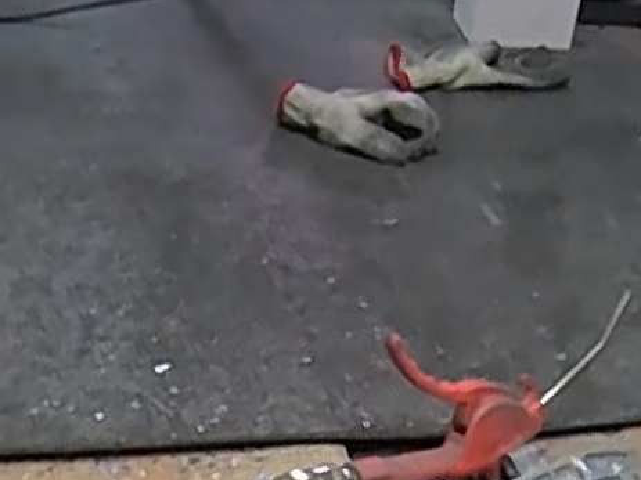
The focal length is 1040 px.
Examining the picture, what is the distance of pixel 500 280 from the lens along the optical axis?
0.771 meters

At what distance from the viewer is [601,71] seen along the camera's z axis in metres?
1.214

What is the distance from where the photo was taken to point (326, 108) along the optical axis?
98.9 centimetres

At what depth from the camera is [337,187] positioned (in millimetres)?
894

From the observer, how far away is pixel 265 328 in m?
0.667

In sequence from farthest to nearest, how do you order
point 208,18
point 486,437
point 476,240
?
point 208,18, point 476,240, point 486,437

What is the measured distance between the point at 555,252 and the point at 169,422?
369mm

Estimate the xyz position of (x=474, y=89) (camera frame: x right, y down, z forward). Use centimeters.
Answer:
(16.5, -16.2, 112.8)

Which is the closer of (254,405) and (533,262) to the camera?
(254,405)

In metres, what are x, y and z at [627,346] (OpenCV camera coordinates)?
(0.205, 0.071, 0.702)

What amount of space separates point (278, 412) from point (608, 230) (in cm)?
38.6

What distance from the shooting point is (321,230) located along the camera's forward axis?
0.816 metres

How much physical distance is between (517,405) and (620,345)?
160 millimetres

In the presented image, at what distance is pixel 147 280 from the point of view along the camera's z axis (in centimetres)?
71.2

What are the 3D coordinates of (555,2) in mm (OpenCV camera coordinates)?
(278, -281, 1244)

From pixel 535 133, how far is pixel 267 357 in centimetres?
50.0

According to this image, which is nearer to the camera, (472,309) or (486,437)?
(486,437)

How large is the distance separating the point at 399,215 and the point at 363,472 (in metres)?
0.356

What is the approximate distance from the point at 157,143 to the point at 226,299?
27.0 centimetres

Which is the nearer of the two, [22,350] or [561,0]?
[22,350]

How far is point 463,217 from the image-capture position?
0.853 meters

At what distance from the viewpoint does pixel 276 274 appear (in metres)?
0.738

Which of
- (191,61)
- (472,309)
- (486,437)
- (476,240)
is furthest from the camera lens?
(191,61)
